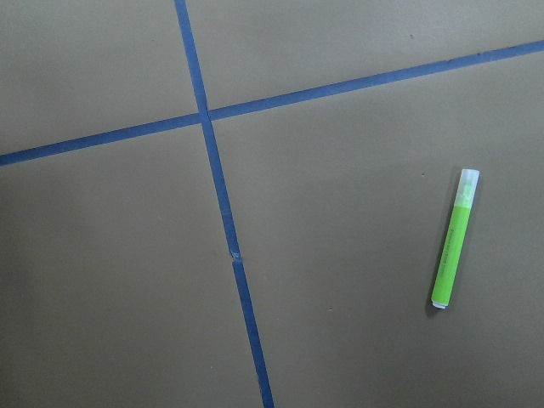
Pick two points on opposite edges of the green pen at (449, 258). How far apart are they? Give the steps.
Actual size: about 13.4 cm
Edges: (438, 307), (471, 169)
Apparent size = sqrt((471 - 438)^2 + (307 - 169)^2) = 142 px
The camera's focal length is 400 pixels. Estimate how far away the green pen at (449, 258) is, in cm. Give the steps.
Depth = focal length * actual size / apparent size = 400 * 13.4 / 142 = 37.7 cm
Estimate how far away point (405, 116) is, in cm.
37.4
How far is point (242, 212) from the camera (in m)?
0.373
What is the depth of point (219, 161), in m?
0.372
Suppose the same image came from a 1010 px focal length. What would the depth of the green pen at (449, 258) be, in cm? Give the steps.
Depth = focal length * actual size / apparent size = 1010 * 13.4 / 142 = 95.3 cm
